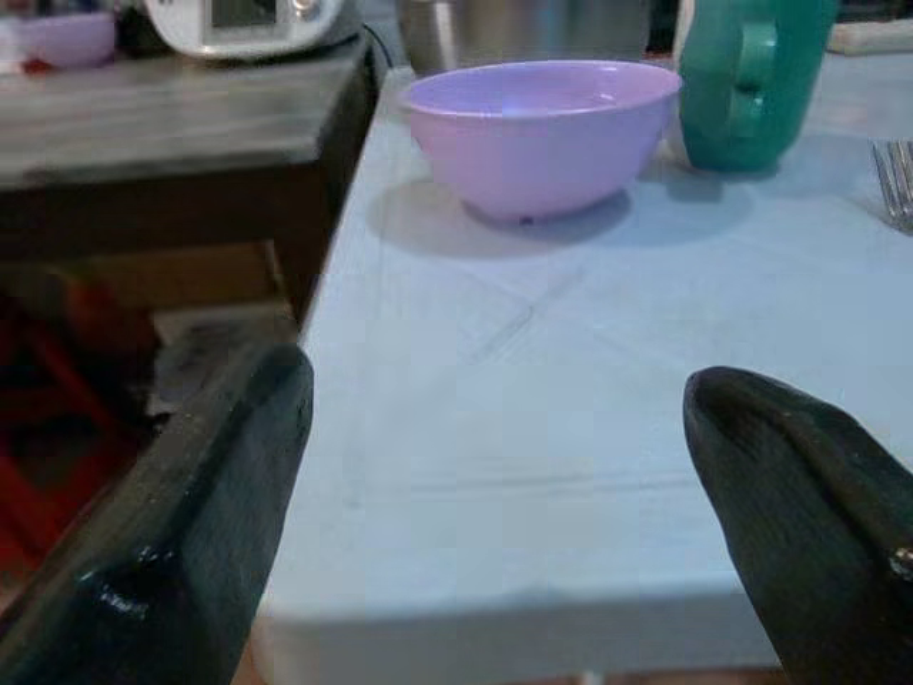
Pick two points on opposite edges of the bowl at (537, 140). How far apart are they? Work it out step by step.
Real size ~ 11.7 cm
Endpoints: (420, 147), (662, 133)
Size in pixels = sqrt((662 - 420)**2 + (147 - 133)**2) = 242 px
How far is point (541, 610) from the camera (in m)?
0.14
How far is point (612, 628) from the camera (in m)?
0.14
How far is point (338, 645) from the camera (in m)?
0.15
